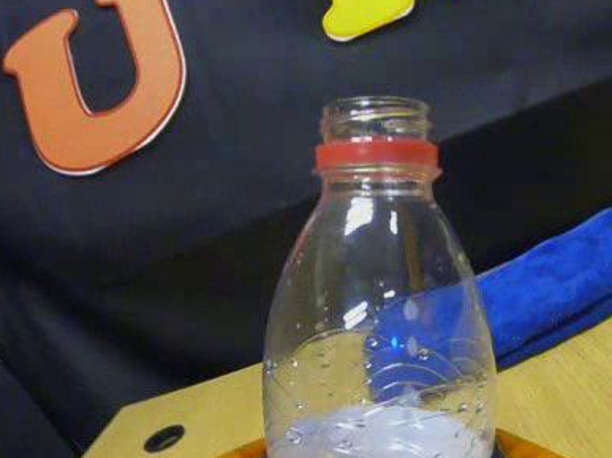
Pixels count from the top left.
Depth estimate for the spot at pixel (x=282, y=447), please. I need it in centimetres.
Roughly 9.9 centimetres.
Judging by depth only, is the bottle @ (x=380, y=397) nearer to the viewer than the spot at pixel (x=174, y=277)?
Yes.
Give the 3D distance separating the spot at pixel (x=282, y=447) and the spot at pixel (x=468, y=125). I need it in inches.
Roughly 17.8 inches.
